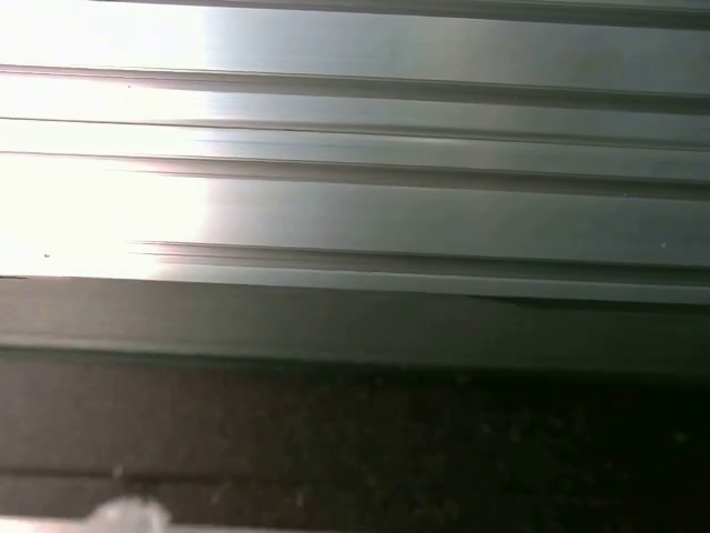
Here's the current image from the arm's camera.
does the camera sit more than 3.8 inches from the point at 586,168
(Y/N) Y
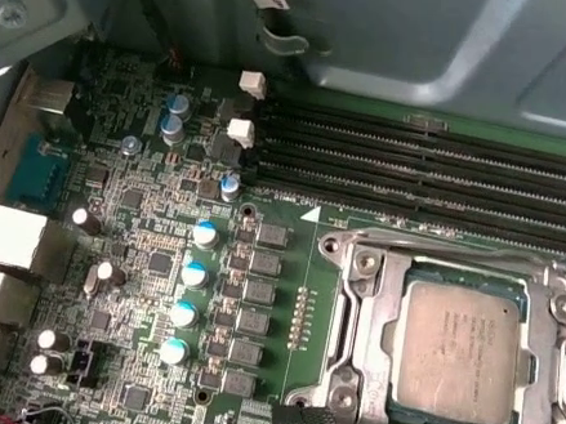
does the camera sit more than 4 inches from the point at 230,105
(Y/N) Y
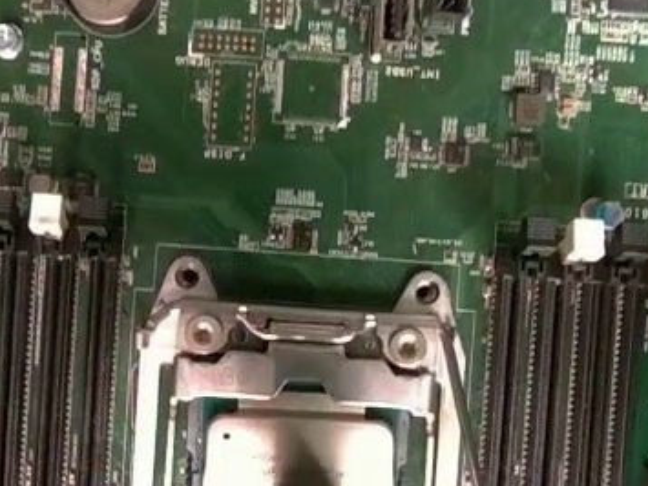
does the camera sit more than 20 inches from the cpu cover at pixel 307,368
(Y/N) N
